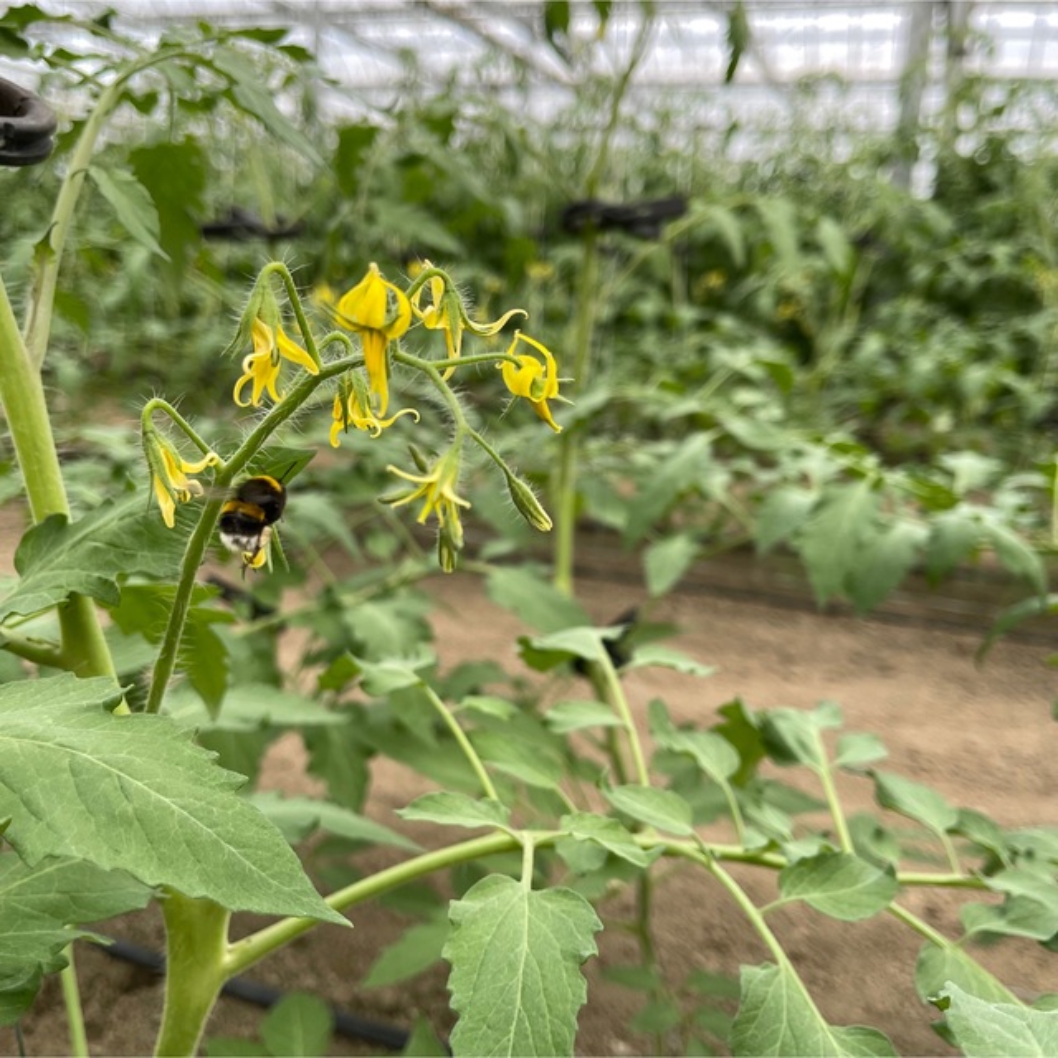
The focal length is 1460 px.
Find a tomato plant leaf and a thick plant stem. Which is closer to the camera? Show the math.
Tomato plant leaf: at (792, 1020), depth ~ 51.9 cm
Thick plant stem: at (587, 329), depth ~ 99.6 cm
Depths: 51.9 < 99.6
Closer to the camera: tomato plant leaf
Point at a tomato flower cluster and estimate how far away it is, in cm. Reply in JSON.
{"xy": [369, 384], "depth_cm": 45.9}
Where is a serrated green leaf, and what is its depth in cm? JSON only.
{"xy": [258, 710], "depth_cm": 67.4}
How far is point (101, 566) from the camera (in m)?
0.506
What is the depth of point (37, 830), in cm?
43.3
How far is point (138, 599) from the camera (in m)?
0.596
